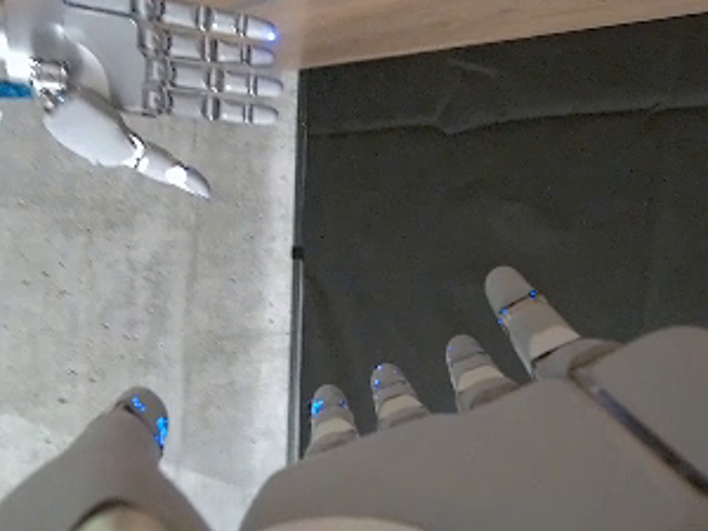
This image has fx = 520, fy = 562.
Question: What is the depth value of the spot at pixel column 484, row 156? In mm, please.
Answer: 698mm

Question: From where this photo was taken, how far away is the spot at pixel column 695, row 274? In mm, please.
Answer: 504mm

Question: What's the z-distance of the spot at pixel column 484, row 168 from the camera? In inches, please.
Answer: 27.5in

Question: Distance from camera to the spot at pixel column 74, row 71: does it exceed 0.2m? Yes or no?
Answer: yes

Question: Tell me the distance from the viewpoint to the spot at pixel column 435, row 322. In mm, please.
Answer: 773mm

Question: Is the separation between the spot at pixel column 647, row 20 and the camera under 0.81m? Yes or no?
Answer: yes

